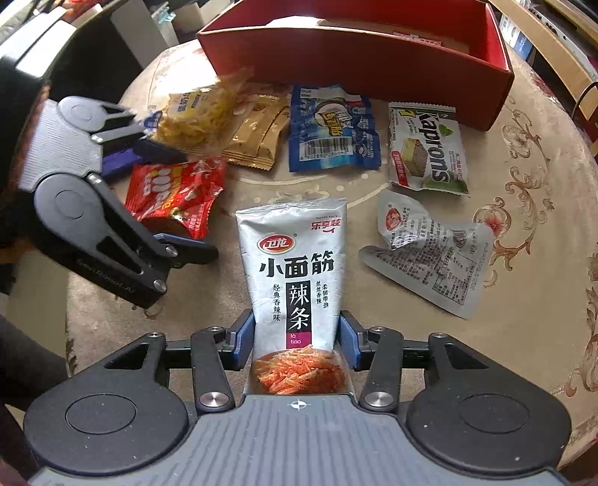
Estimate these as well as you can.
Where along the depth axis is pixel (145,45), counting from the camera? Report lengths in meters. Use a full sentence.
From where the picture was taken, pixel (145,45) is about 0.406 m away.

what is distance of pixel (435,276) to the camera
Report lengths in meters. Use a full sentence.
The z-distance from the camera to pixel (435,276) is 0.156 m.

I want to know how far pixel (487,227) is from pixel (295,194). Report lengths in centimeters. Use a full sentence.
Pixel (295,194) lies at a distance from pixel (487,227) of about 13.9 cm.

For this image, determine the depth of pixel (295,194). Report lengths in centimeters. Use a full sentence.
The depth of pixel (295,194) is 19.5 cm.

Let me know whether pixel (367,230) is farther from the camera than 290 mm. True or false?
false

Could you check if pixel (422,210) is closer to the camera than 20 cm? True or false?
true

